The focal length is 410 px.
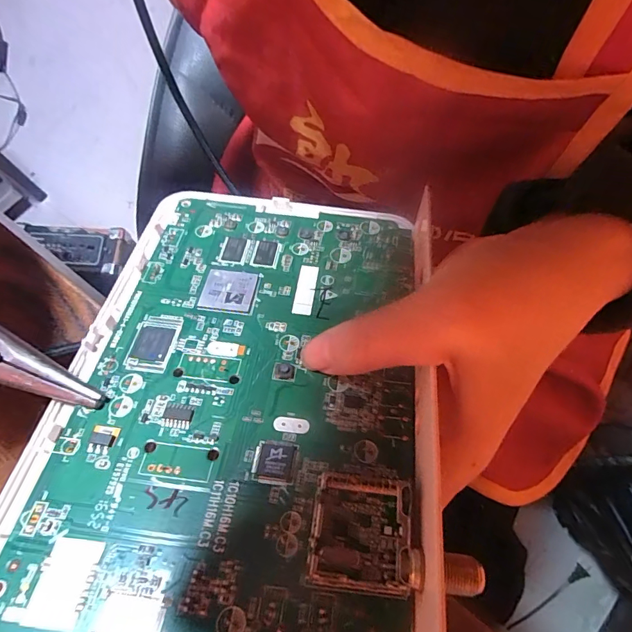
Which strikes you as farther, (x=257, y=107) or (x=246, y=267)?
(x=257, y=107)

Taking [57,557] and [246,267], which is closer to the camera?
[57,557]

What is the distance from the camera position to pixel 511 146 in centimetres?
19.0

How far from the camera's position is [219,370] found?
138 millimetres

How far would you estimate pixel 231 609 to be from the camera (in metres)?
0.09

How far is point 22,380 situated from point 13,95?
1322 millimetres

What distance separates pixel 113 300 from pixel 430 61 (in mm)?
144

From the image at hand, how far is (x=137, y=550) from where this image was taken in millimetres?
103

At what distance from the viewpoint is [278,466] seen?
0.12 metres

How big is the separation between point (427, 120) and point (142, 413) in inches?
6.34

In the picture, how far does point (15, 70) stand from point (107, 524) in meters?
1.42

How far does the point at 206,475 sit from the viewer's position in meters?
0.12

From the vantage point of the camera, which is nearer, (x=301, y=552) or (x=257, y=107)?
(x=301, y=552)

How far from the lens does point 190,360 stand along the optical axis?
141 mm

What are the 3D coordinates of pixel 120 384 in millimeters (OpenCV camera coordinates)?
(-63, 23, 134)

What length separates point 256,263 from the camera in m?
0.17

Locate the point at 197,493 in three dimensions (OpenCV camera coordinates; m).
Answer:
(-0.033, 0.051, 0.112)

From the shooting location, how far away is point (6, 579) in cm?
9.9

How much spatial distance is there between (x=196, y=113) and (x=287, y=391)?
40.2 cm

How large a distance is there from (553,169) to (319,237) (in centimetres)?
11.4

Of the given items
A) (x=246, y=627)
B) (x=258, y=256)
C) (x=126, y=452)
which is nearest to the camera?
(x=246, y=627)

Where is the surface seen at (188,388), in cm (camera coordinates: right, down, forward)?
(-4.1, 2.5, 13.4)

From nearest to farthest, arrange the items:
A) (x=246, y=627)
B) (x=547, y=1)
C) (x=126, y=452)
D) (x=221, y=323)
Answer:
(x=246, y=627) < (x=126, y=452) < (x=221, y=323) < (x=547, y=1)
